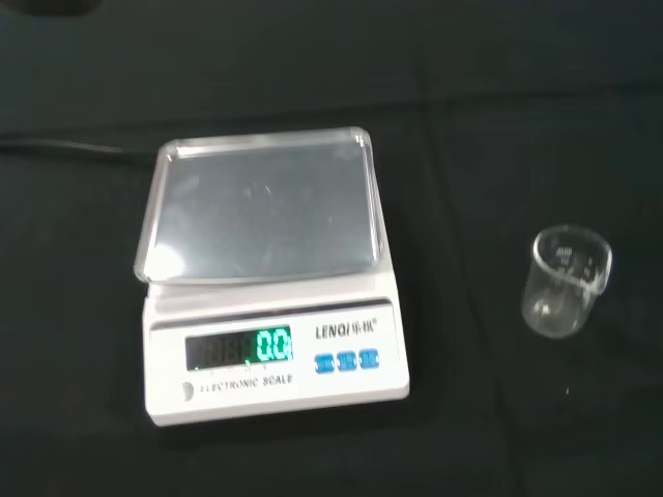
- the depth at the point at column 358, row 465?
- 43.6 cm
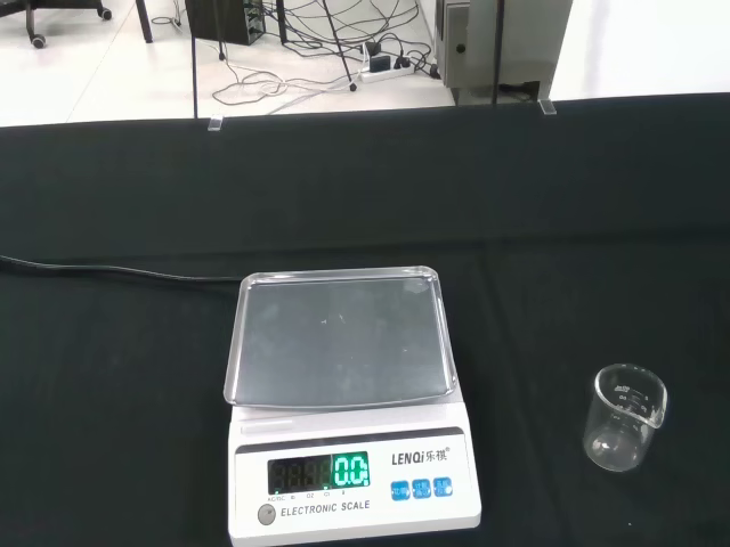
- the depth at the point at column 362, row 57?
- 300.3 cm
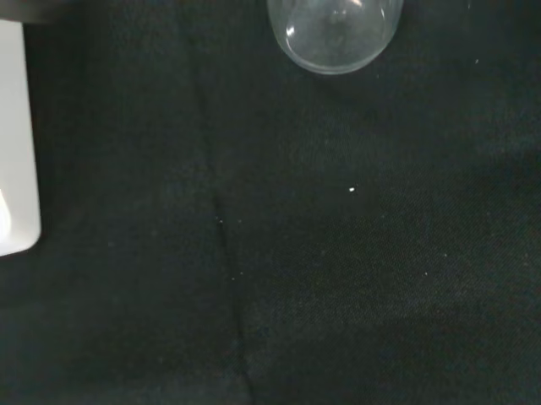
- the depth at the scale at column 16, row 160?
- 17.9 cm
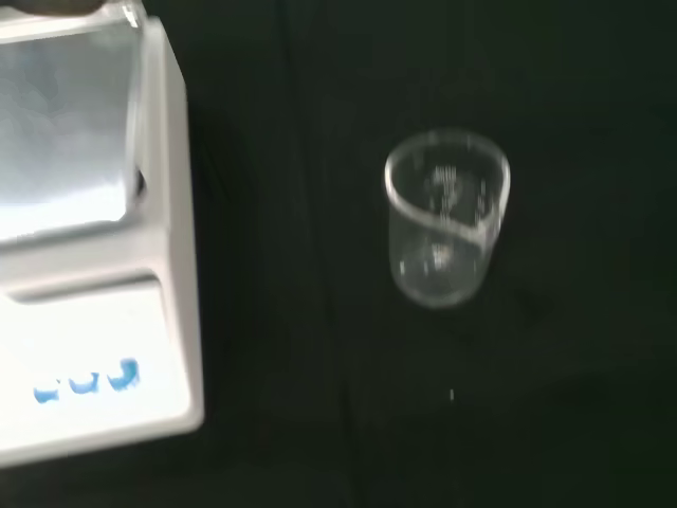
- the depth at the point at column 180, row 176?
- 33.5 cm
